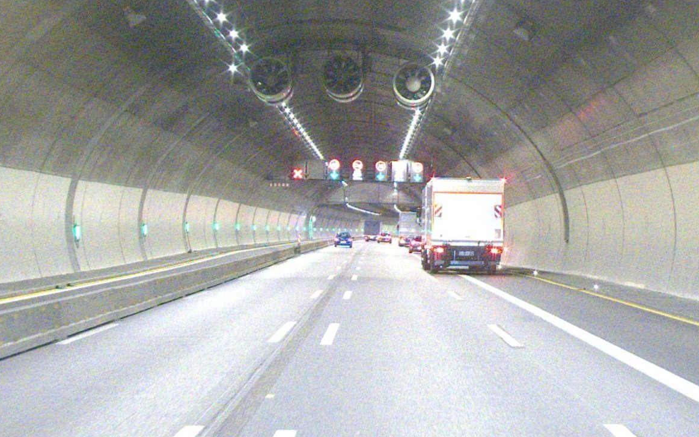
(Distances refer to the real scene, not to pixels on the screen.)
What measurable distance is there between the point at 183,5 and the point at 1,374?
1305 inches

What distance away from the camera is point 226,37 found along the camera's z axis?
209 feet

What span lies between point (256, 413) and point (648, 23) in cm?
2533

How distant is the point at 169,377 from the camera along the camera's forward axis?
67.3 ft

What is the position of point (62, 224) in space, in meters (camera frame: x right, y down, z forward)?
(-8.45, 0.17, 60.83)

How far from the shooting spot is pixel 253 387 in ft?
64.2

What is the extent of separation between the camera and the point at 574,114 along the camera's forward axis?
63.8 metres

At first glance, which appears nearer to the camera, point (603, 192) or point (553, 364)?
point (553, 364)

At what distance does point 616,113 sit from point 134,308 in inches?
924

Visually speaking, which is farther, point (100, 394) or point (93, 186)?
point (93, 186)

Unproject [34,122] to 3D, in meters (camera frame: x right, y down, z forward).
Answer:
(-7.98, -2.39, 52.43)

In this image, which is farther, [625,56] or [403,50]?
[403,50]

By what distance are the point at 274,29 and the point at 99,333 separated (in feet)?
125

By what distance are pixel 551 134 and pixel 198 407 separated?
5739 centimetres

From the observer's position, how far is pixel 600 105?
184 ft

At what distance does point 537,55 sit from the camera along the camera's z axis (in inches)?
2305

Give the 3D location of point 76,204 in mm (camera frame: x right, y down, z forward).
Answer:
(-8343, -410, 63223)

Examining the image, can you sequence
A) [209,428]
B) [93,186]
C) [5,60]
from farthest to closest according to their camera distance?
1. [93,186]
2. [5,60]
3. [209,428]

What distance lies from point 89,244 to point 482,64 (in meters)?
14.7

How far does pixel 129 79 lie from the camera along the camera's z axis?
59.6m

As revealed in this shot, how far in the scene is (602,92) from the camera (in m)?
54.5

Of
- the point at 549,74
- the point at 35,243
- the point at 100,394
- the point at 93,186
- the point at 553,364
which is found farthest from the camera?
the point at 93,186

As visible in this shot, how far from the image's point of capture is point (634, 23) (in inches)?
1650
